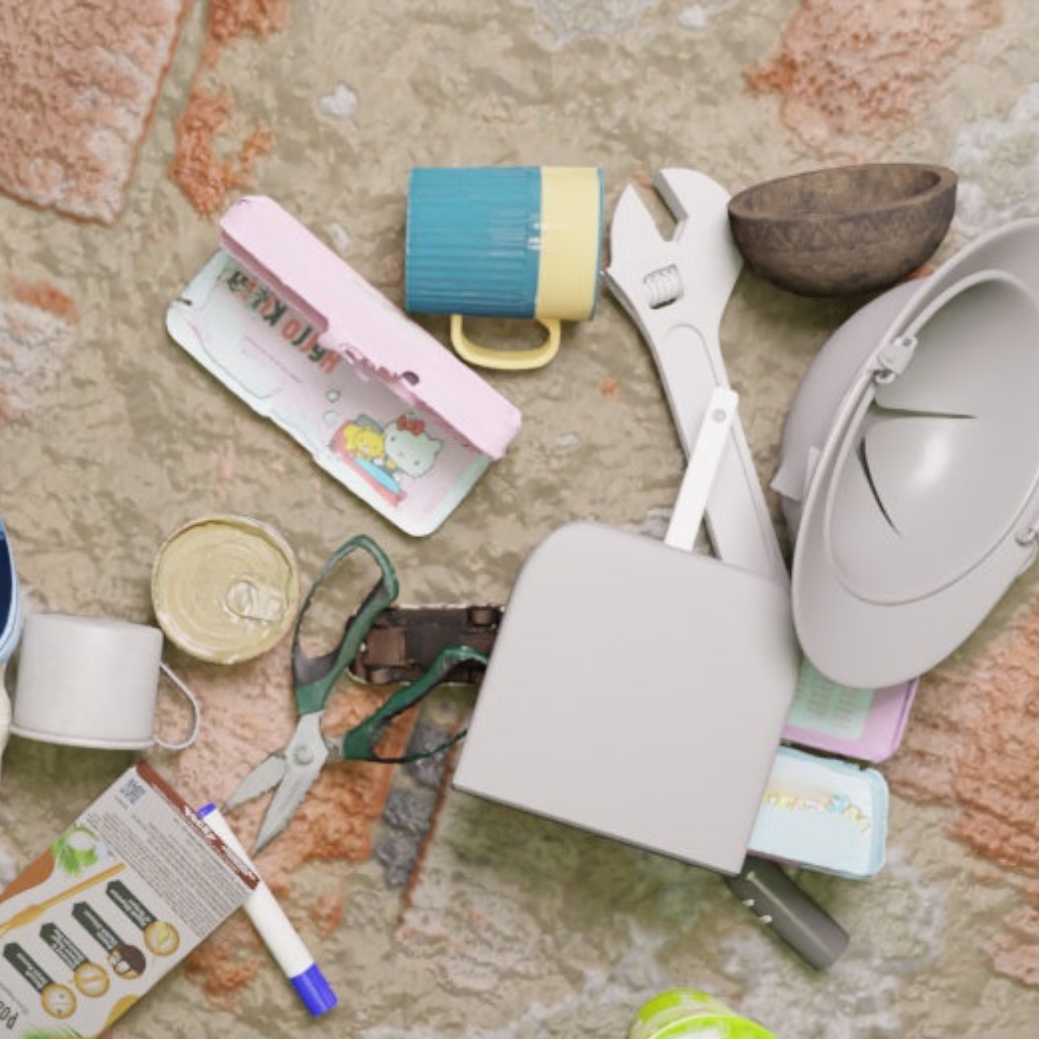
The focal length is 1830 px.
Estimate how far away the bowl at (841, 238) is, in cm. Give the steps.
Edge pixels: (729, 228), (957, 203)
Real span ≈ 12.5 cm
Apparent span = √((957 - 729)² + (228 - 203)²) = 229 px
Depth = focal length · real span / apparent span = 1830 · 12.5 / 229 = 99.9 cm
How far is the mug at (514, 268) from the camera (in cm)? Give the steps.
Edge pixels: (503, 166), (503, 371)
Real span ≈ 11.4 cm
Apparent span = 371 - 166 = 205 px
Depth = focal length · real span / apparent span = 1830 · 11.4 / 205 = 101.8 cm
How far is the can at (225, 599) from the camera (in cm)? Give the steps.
Edge pixels: (150, 591), (301, 591)
Real span ≈ 8.8 cm
Apparent span = 301 - 150 = 151 px
Depth = focal length · real span / apparent span = 1830 · 8.8 / 151 = 106.6 cm
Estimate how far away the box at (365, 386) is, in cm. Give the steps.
Edge pixels: (209, 259), (475, 485)
Real span ≈ 19.6 cm
Apparent span = √((475 - 209)² + (485 - 259)²) = 349 px
Depth = focal length · real span / apparent span = 1830 · 19.6 / 349 = 102.8 cm
